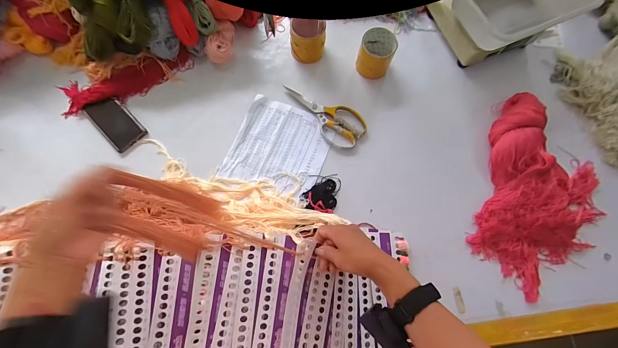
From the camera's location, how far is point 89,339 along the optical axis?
0.811 feet

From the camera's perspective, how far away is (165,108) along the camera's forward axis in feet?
2.12

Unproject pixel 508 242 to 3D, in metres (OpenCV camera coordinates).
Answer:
(0.413, 0.142, 0.560)

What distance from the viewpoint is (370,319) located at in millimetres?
376

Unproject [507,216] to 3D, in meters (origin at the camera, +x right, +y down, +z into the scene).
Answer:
(0.414, 0.088, 0.566)

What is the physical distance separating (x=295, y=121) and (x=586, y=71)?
0.74m

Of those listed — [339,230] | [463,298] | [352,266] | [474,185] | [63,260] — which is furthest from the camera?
[474,185]

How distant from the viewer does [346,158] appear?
619 mm

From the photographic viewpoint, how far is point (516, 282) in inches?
21.75

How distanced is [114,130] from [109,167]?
0.35 m

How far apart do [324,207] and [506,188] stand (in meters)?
0.40

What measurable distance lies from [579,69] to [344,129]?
25.12 inches

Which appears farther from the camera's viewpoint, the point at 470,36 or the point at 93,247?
the point at 470,36

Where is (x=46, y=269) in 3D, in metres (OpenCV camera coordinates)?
(-0.253, 0.092, 0.261)

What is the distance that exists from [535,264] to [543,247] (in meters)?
0.04

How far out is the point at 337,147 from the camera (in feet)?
2.03

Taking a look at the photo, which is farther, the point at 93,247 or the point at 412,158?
the point at 412,158

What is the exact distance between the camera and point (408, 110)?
63.4 cm

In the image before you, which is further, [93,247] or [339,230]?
[339,230]

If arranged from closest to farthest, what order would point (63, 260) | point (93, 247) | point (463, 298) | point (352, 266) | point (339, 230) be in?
point (63, 260) < point (93, 247) < point (352, 266) < point (339, 230) < point (463, 298)

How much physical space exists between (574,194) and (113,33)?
1066 mm

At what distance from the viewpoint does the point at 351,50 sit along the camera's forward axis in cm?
70.7

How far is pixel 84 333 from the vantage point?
24.7 centimetres
